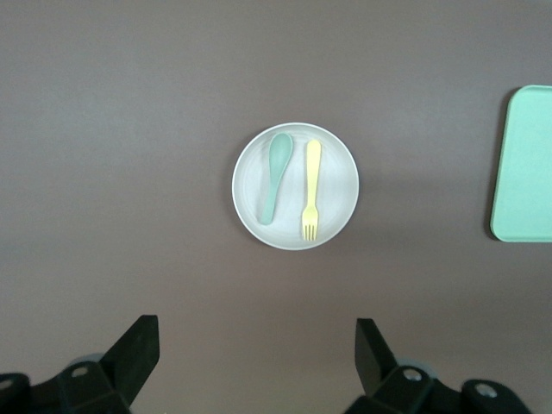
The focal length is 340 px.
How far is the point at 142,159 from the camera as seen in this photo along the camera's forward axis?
20.12 inches

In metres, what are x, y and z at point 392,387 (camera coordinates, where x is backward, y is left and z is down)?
(-0.101, -0.035, 0.054)

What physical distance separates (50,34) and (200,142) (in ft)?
0.829

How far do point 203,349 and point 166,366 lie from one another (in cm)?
7.0

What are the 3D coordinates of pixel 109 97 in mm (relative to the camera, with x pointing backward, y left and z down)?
(-491, 250, -167)

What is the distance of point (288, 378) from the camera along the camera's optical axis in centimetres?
59.8

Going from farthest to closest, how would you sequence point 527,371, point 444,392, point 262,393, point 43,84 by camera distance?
point 527,371
point 262,393
point 43,84
point 444,392

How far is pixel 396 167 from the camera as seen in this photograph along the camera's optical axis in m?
0.556

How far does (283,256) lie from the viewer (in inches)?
22.10

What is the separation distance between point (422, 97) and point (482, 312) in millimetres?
408

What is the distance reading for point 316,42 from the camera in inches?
20.02

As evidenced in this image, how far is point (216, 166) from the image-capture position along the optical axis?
0.526 meters

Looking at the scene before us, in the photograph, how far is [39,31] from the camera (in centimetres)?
46.6

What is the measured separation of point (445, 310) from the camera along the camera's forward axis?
608 millimetres

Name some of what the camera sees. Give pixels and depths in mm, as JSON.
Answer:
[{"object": "plate", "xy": [335, 185], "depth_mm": 546}, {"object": "tray", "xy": [525, 165], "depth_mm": 568}]

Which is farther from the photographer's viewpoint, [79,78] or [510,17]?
[510,17]

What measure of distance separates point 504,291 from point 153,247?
0.632m

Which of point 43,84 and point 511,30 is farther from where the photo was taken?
point 511,30
